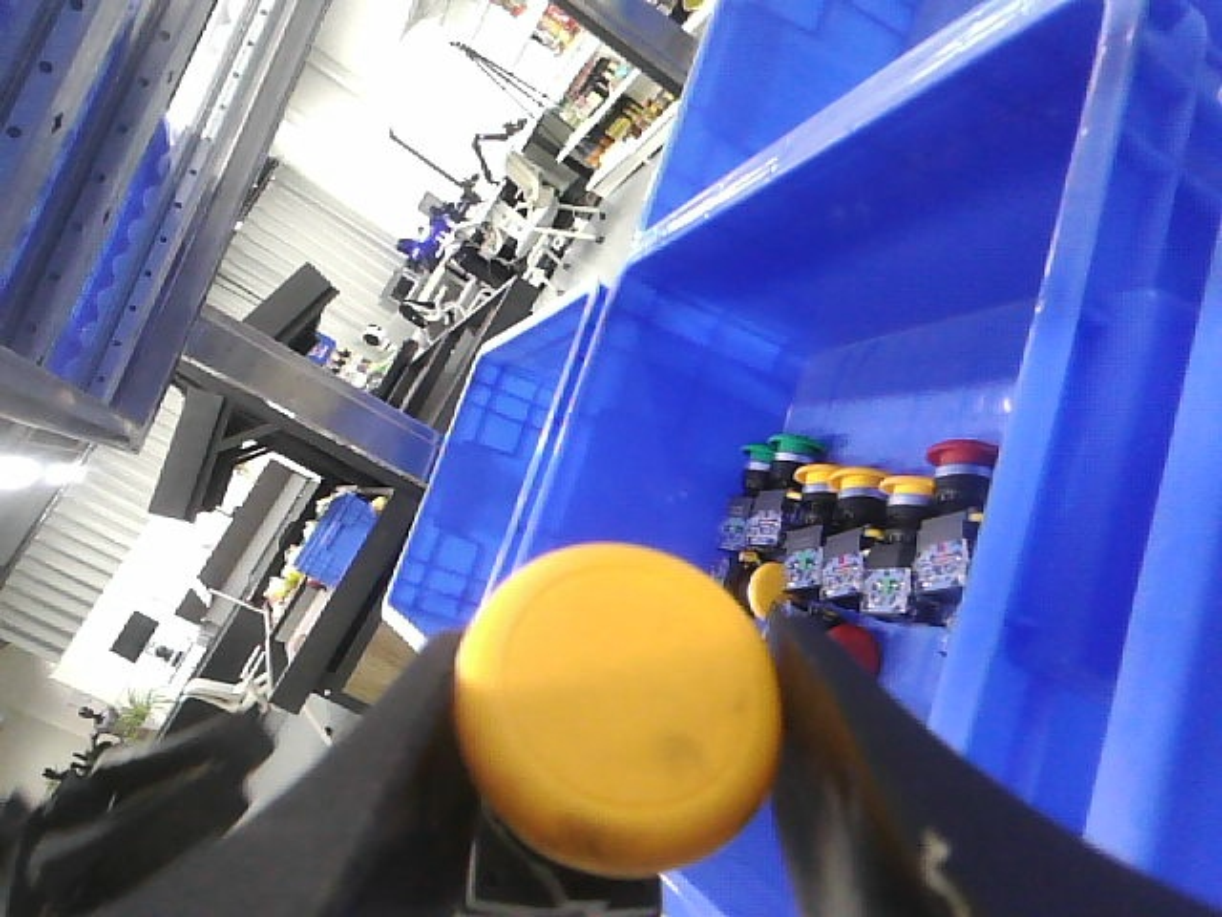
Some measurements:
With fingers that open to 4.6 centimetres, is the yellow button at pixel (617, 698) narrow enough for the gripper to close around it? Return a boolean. true
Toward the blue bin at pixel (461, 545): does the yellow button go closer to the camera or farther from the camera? farther
